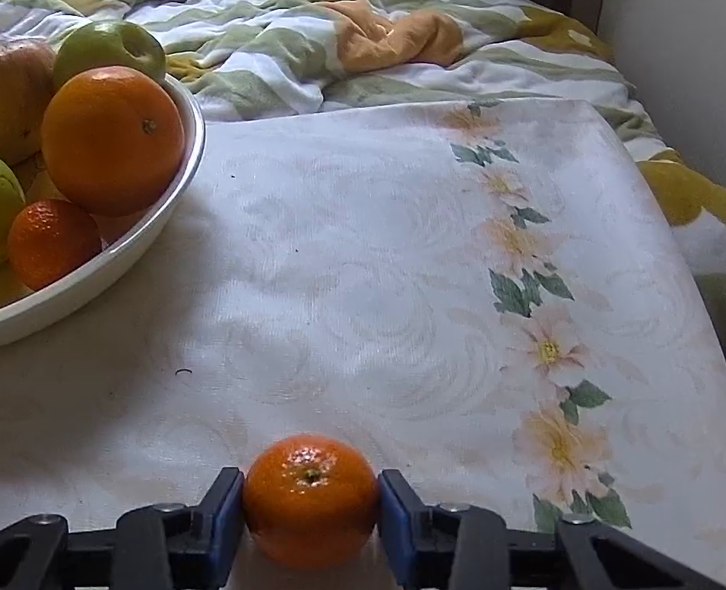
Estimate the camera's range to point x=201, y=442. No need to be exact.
Approximately 0.17 m
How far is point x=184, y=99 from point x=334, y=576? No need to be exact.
Approximately 0.20 m
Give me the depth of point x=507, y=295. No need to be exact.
Approximately 0.22 m
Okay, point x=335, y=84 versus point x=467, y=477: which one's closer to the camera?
Point x=467, y=477
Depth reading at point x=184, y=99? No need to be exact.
Approximately 0.24 m
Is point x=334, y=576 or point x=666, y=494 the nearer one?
Point x=334, y=576
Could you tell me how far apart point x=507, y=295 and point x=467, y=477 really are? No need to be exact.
Approximately 0.08 m
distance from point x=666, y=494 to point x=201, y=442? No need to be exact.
Approximately 0.16 m
